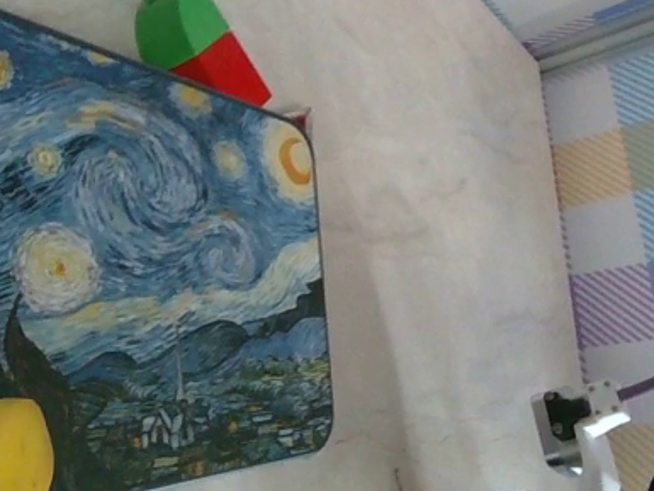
Input: Camera view: the red block left or right of the gripper?
Output: left
Input: Can you tell how far the red block is from the camera (cm)? Round it.
Output: about 31 centimetres
